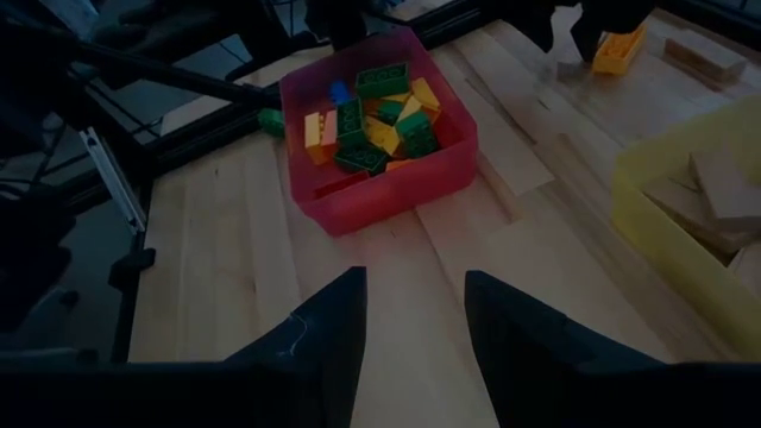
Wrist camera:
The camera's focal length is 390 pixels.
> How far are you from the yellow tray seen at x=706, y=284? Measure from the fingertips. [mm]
241 mm
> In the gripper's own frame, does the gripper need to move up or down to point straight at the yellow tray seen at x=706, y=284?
down
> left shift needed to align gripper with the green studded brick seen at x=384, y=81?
yes
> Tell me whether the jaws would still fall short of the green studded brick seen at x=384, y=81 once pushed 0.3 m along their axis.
yes
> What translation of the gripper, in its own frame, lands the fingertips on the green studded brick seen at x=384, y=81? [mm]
left: 11 mm, up: 44 mm, forward: 394 mm
